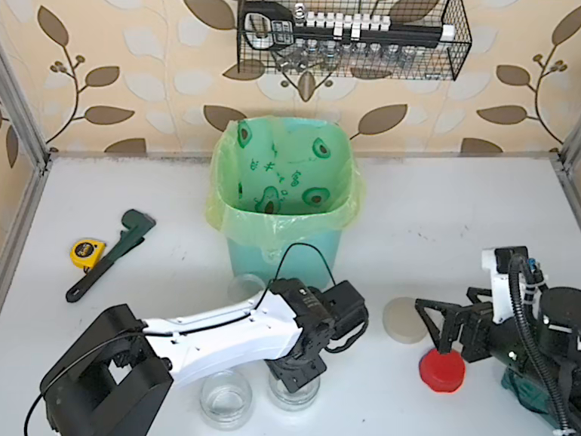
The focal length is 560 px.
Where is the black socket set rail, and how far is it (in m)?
(275, 24), 0.841 m
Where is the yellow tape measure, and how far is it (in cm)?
(84, 253), 103.7 cm
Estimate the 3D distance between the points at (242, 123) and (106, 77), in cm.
35.7
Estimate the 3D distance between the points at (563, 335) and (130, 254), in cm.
76.0
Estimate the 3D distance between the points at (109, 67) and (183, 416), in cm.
67.0
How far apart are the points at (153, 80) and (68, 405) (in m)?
0.761
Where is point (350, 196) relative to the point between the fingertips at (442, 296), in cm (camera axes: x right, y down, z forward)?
-12.1, -14.0, 4.7
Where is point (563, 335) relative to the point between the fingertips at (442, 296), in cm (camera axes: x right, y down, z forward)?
6.1, 0.8, -20.2
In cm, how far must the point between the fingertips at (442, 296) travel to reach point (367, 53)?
40.3
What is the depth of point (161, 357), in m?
0.484
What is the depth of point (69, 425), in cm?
47.9
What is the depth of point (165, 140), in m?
1.233
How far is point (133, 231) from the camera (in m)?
1.086
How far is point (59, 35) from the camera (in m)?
1.035
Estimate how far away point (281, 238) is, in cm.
80.4
